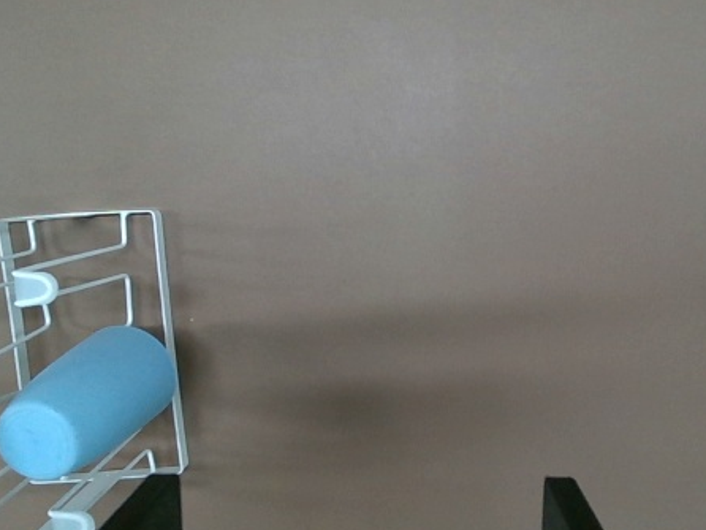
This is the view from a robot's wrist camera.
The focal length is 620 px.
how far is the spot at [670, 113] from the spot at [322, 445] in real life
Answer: ~406 millimeters.
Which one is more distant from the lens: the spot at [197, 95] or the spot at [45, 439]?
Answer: The spot at [197, 95].
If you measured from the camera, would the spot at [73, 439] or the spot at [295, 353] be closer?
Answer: The spot at [73, 439].
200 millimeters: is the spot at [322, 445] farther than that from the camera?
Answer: Yes.
